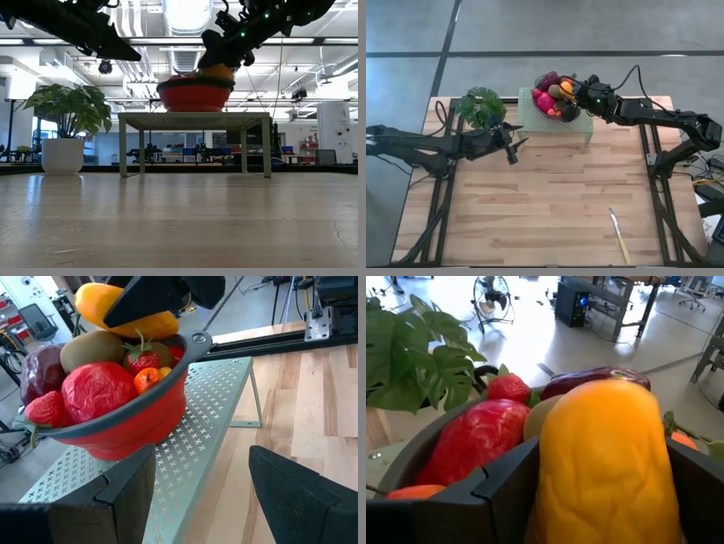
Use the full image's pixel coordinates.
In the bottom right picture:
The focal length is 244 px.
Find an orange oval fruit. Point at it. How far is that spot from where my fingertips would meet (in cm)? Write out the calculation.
Where the fingertips would meet: at (604, 450), depth ~ 10.9 cm
Orange oval fruit: at (601, 440), depth ~ 7.8 cm
Forward = object depth - fingertip depth = 7.8 - 10.9 = -3.1 cm
Right of the fingertips ~ -0.4 cm
Down from the fingertips ~ -0.8 cm
Total distance = sqrt(forward**2 + right**2 + down**2) = sqrt((-3.1)**2 + (-0.4)**2 + (-0.8)**2) = 3.2 cm
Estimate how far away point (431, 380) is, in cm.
29.8
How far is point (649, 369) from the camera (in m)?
2.867
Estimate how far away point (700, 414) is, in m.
2.319
